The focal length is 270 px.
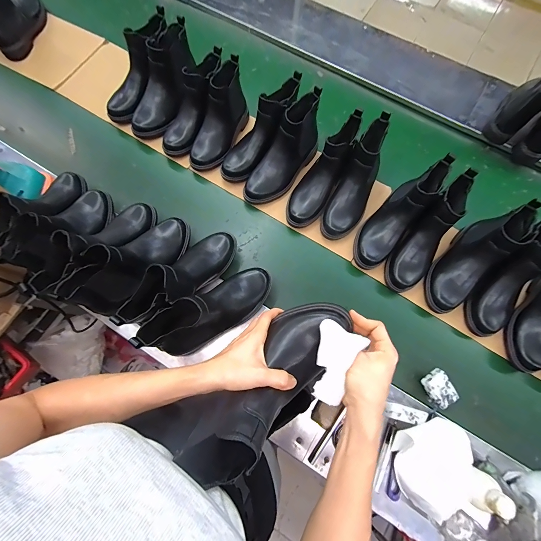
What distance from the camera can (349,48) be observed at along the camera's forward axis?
90.2 cm

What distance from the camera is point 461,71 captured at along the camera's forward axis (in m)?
0.876

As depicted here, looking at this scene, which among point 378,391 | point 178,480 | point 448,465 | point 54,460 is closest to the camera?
point 54,460

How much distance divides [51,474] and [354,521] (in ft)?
0.948

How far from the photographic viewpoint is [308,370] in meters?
0.373

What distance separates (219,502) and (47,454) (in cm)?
19.3

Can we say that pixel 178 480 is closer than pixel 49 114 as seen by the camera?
Yes

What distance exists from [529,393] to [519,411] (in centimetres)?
5.1

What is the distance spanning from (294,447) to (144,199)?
761mm

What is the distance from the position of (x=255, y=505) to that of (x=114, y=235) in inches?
23.52

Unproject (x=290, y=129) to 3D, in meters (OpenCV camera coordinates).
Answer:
(0.049, -0.341, 0.664)

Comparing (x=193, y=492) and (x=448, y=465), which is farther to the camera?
(x=448, y=465)

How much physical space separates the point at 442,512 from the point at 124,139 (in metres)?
1.170

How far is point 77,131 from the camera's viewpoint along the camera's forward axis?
0.822 meters

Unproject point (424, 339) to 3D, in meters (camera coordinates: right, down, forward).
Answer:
(0.400, 0.179, 0.710)

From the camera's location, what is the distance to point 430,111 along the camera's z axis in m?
0.832

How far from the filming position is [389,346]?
349 millimetres

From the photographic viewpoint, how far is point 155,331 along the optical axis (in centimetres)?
51.5

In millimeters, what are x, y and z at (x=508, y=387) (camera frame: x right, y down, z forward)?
(566, 278, 652)

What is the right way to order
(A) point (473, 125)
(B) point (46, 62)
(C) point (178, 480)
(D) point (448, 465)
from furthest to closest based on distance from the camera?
1. (B) point (46, 62)
2. (A) point (473, 125)
3. (D) point (448, 465)
4. (C) point (178, 480)

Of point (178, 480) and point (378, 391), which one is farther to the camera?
point (378, 391)

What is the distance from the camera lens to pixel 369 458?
11.85 inches

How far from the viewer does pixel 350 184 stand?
2.226 ft
